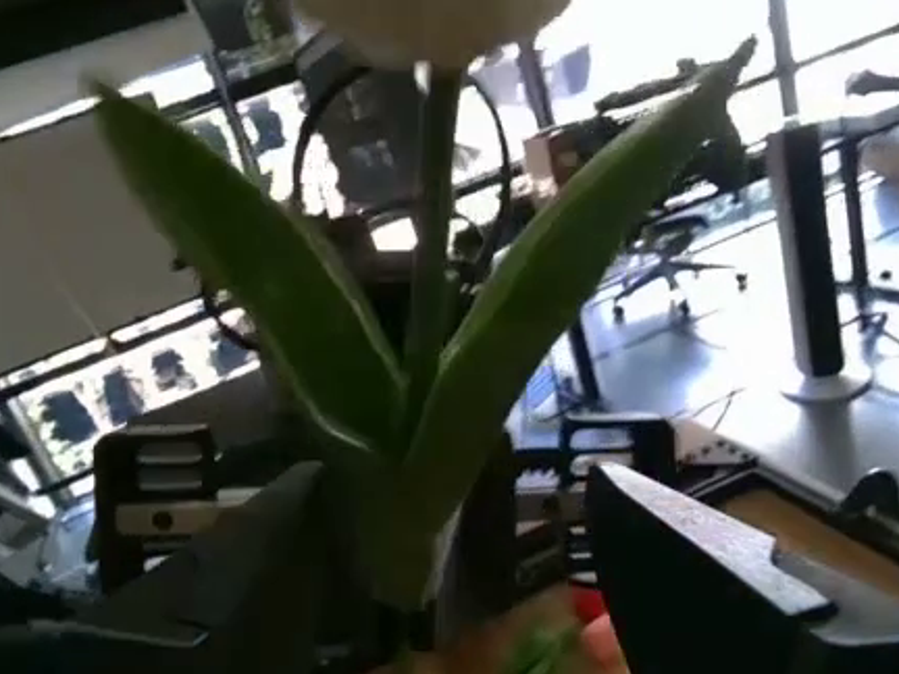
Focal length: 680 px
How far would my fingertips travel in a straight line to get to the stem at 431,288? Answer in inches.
Approximately 1.3 in.
